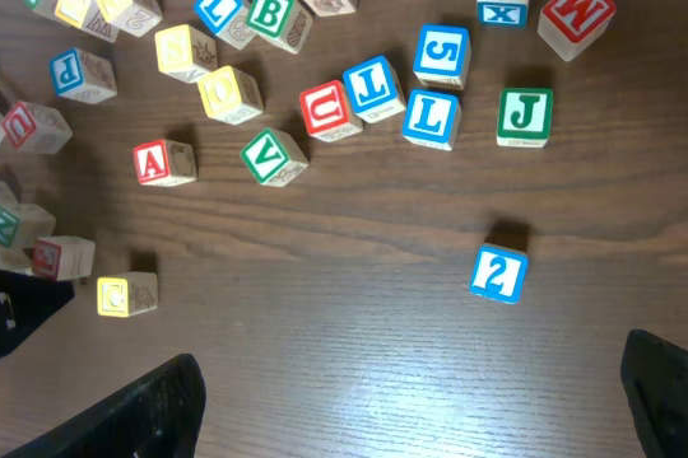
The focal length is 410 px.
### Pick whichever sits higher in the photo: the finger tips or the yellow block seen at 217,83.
the yellow block seen at 217,83

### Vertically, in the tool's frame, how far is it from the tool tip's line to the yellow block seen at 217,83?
up 0.043 m

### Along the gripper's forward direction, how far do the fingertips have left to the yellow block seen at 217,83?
0.236 m

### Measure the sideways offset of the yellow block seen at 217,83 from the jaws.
left 0.131 m

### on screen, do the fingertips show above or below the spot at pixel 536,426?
above

